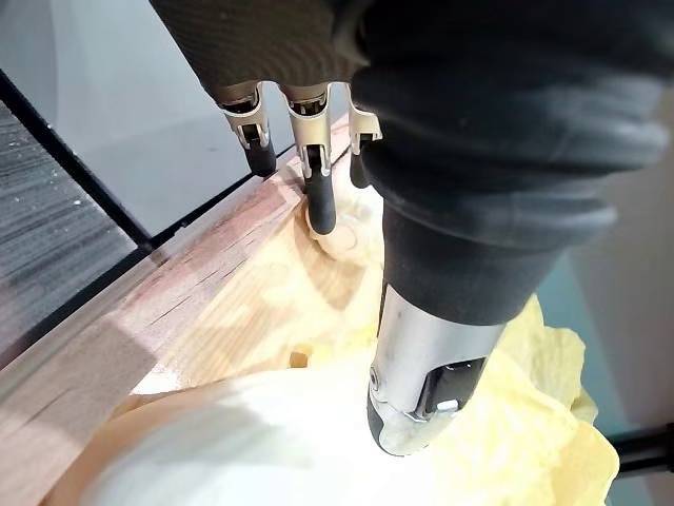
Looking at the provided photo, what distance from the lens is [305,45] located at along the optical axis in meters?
0.07

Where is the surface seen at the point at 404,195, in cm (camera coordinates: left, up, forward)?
(-1.1, 1.3, 6.2)

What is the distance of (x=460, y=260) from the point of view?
68 millimetres

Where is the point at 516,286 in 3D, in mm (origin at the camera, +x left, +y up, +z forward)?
(-37, -5, 70)

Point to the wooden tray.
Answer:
[191, 279]

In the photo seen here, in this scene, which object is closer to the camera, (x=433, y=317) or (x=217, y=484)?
(x=433, y=317)

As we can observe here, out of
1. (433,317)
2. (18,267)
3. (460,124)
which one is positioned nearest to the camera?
(460,124)

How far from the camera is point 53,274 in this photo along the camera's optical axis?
24.80 inches

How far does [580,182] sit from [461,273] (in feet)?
0.09

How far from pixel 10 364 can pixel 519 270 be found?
128 millimetres

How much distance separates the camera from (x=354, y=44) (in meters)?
0.06

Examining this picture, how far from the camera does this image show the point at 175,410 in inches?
4.29

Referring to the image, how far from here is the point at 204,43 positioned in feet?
0.26

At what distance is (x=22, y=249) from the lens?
0.59 meters

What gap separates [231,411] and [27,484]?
57mm

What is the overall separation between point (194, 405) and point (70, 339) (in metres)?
0.05

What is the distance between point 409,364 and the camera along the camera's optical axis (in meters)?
0.09

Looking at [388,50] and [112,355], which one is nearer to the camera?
[388,50]
